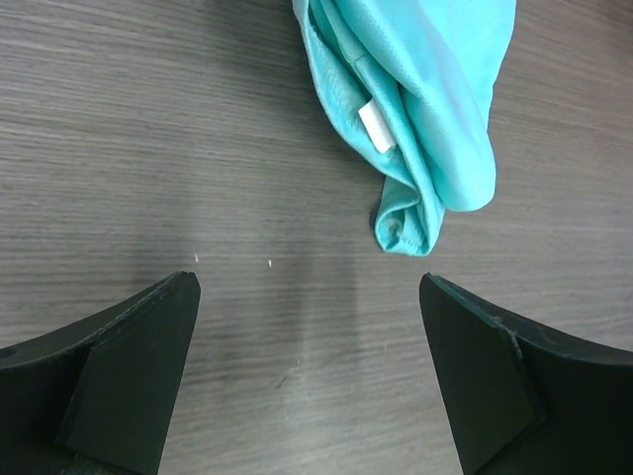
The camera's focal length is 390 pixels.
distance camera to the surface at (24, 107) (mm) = 153
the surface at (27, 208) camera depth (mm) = 149
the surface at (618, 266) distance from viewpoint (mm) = 306
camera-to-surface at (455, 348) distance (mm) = 115
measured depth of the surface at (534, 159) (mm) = 280
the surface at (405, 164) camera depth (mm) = 181
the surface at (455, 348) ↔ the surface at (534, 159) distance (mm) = 221
